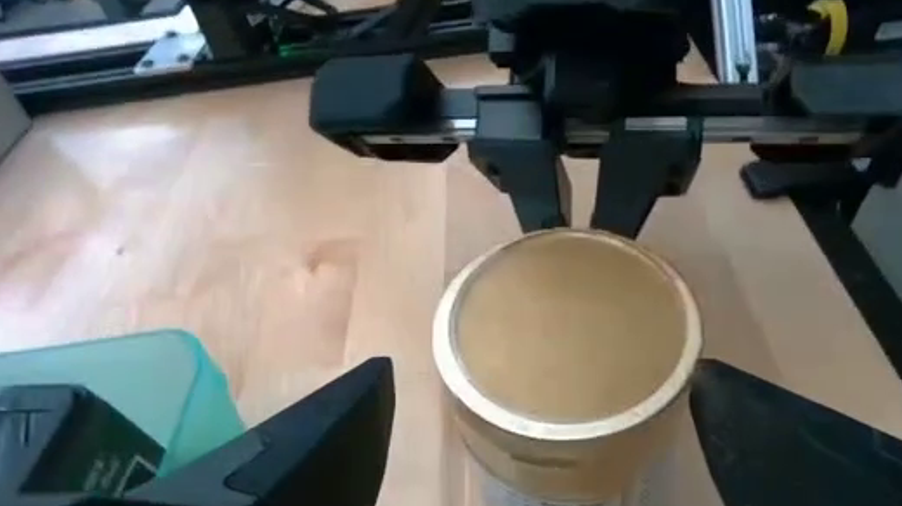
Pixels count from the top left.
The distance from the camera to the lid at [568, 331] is 12 centimeters.
